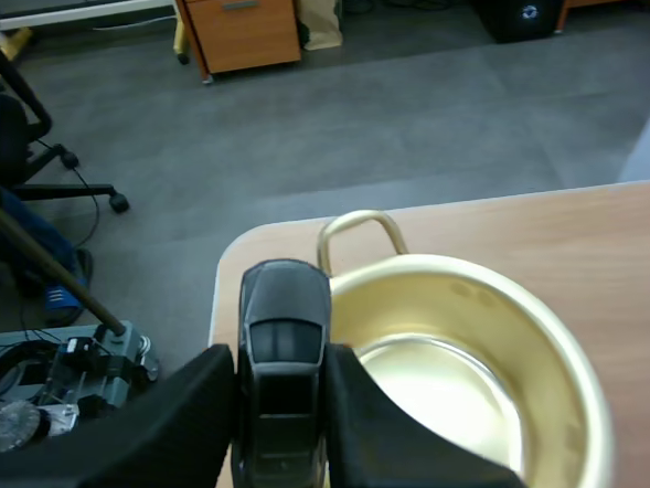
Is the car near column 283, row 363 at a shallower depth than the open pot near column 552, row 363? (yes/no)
yes
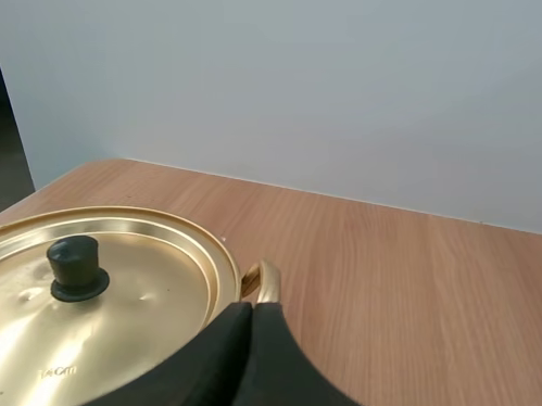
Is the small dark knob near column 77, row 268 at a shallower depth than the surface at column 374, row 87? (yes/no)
yes
